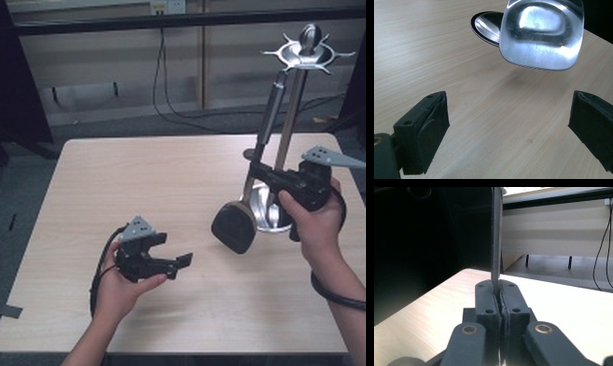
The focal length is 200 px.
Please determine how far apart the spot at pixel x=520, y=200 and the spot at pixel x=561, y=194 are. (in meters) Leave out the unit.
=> 0.24
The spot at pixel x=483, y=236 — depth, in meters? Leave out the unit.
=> 1.47
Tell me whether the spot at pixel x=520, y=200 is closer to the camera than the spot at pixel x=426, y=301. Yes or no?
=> No.
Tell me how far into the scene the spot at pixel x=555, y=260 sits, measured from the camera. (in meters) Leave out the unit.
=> 2.11
